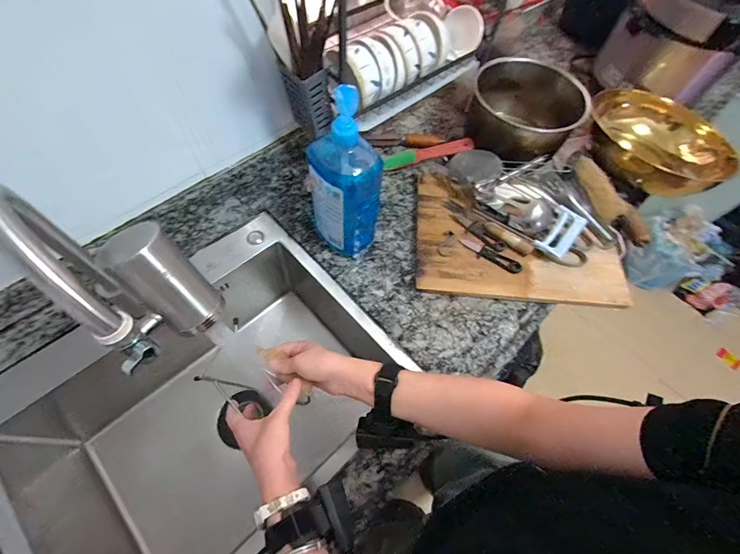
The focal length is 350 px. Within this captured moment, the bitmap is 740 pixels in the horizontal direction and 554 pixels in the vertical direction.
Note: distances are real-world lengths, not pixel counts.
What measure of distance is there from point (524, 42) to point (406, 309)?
78.8 cm

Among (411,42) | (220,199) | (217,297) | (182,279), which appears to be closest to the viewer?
(182,279)

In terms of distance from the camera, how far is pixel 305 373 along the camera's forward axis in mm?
439

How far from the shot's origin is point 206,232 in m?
0.65

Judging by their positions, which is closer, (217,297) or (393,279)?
(217,297)

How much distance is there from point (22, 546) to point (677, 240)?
171.8 cm

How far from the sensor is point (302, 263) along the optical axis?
638 millimetres

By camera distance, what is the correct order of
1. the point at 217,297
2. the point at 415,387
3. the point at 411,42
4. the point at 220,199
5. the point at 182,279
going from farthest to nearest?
the point at 220,199
the point at 411,42
the point at 415,387
the point at 217,297
the point at 182,279

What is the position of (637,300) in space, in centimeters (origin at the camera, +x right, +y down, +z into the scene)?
(106.3, 9.3, 137.1)

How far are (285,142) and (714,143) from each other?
84.2cm

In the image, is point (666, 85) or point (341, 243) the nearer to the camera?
point (341, 243)

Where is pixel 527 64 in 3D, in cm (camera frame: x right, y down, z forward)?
(32.9, -44.3, 72.1)

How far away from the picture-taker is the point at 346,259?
64.7 cm

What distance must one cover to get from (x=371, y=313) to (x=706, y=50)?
2.556 feet

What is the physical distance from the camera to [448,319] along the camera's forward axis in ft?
1.97

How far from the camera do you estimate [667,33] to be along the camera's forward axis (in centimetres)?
65.1

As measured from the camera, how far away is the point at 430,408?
0.40m

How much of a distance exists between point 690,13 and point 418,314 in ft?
2.23

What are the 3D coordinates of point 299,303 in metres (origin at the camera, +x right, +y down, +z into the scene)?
(-0.167, 0.063, 0.811)

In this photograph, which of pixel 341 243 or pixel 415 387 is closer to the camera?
pixel 415 387

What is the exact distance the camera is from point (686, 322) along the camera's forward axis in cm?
132.1

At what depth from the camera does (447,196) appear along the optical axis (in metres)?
0.69

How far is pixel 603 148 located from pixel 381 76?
1.514 feet
